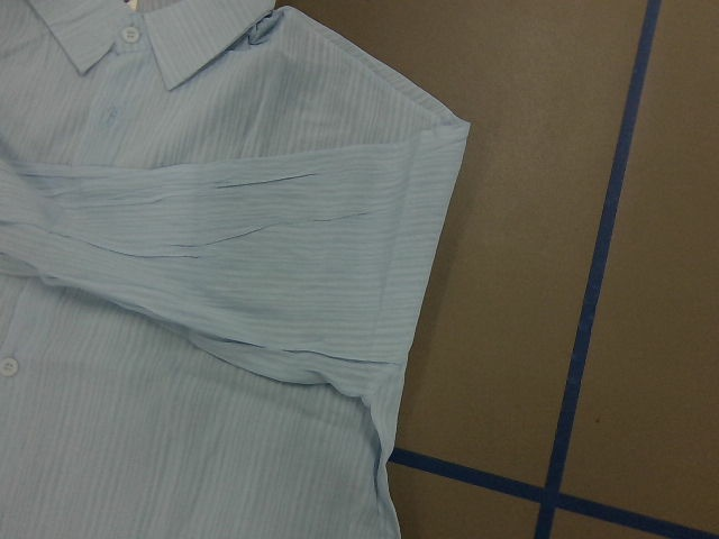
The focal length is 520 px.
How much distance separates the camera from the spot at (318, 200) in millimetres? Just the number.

374

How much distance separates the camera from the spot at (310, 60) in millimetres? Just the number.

388

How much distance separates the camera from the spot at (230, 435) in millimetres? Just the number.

345

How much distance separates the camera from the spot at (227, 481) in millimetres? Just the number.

342

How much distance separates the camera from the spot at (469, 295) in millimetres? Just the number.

365

